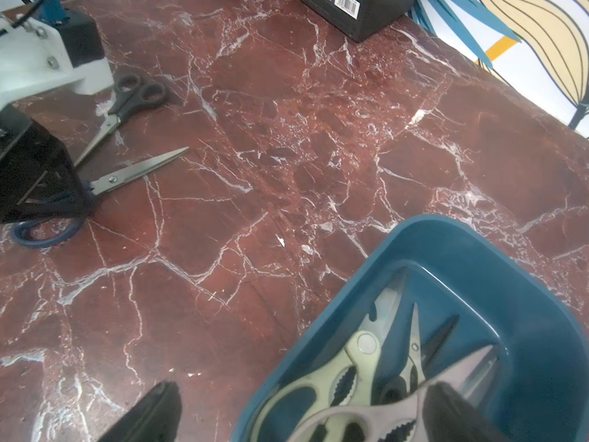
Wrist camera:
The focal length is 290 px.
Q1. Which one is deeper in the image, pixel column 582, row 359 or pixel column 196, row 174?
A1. pixel column 196, row 174

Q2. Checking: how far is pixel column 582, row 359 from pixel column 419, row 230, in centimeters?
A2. approx. 13.6 cm

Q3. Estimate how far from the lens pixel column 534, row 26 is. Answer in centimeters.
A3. approx. 39.7 cm

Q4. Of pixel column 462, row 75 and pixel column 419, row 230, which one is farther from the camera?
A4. pixel column 462, row 75

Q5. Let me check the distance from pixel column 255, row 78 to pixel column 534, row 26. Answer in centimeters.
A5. approx. 38.8 cm

